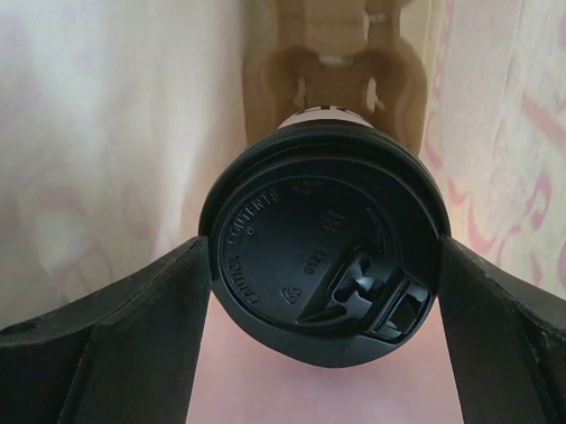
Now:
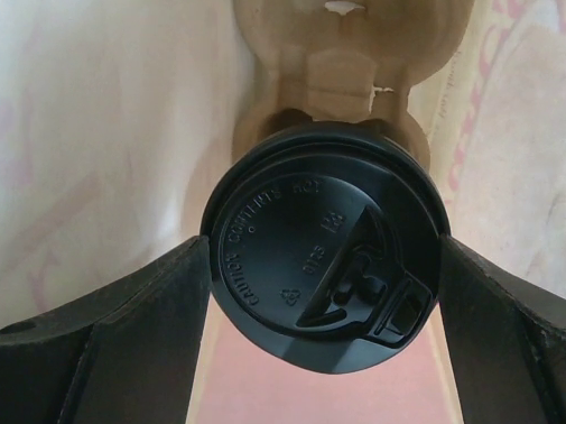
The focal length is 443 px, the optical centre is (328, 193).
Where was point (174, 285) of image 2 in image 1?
on the gripper
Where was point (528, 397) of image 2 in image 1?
on the gripper
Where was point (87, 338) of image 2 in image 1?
on the gripper
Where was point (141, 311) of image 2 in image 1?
on the gripper
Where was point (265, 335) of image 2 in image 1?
moved
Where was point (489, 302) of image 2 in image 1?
on the gripper
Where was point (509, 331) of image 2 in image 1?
on the gripper
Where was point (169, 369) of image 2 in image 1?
on the gripper
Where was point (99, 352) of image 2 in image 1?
on the gripper
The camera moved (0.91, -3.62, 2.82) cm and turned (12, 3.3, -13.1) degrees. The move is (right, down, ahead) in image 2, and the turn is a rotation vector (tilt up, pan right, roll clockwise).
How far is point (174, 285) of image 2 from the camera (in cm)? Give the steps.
Same point in image 1: it moves with the camera, so can't triangulate
Depth by eye ≈ 10.9 cm
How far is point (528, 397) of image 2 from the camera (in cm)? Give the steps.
Same point in image 1: it moves with the camera, so can't triangulate
Depth by eye ≈ 7.8 cm
